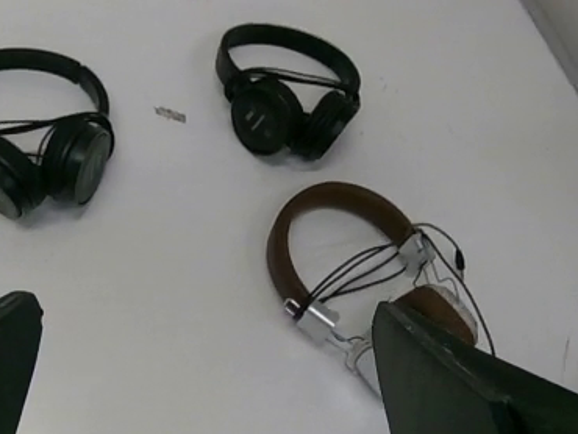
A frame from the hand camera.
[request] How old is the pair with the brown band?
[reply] Can't tell its age from a photo.
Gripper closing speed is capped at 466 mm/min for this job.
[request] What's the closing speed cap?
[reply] 466 mm/min
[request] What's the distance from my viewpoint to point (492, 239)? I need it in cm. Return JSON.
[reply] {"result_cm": 65.9}
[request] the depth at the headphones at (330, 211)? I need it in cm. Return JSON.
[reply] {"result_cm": 59.7}
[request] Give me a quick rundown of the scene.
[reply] Three pairs of headphones lie on a white surface, two black and one brown and silver. The pair at left is cut off by the frame, and dark gripper fingers show at the bottom, one covering part of the brown pair.
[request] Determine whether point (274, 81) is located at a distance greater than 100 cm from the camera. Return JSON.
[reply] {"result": false}
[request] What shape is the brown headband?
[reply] It's a curved arc, roughly a C shape.
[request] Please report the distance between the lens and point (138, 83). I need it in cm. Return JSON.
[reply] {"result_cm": 58.4}
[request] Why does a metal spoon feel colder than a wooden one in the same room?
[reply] Metal conducts heat away from your hand faster than wood does.
